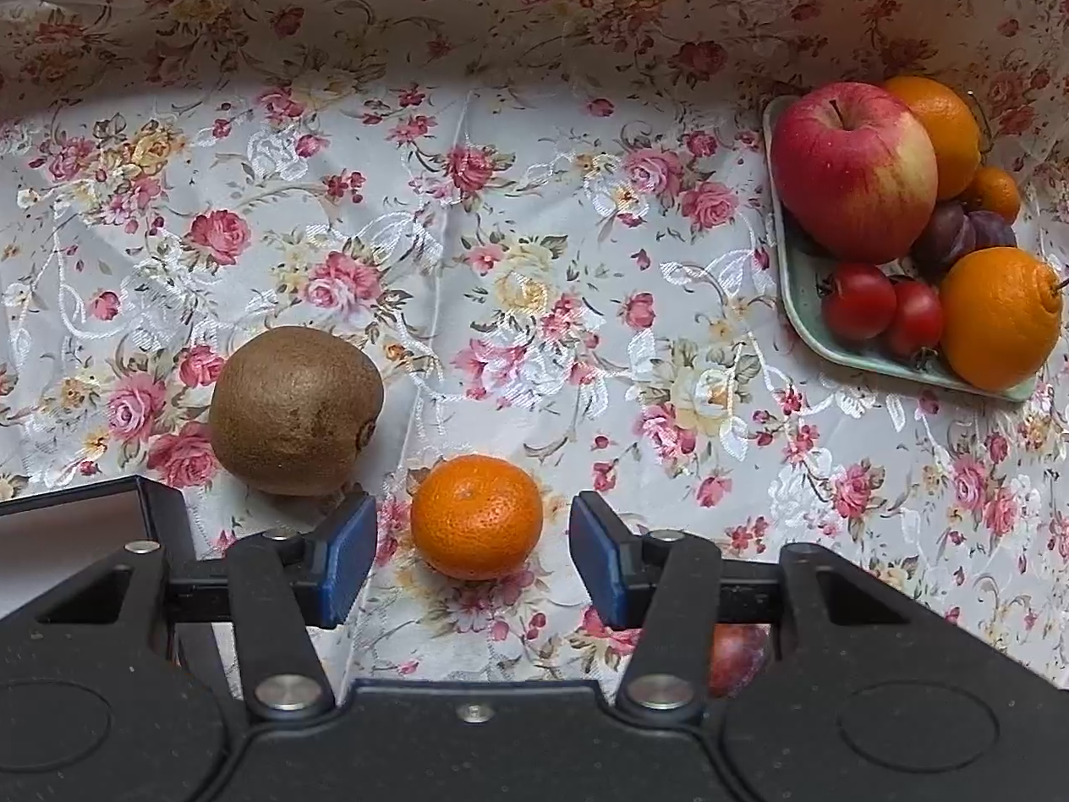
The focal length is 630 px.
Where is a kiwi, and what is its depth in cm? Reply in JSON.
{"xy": [294, 408], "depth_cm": 16.9}
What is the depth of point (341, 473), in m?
0.181
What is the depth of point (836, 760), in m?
0.044
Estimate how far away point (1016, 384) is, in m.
0.215
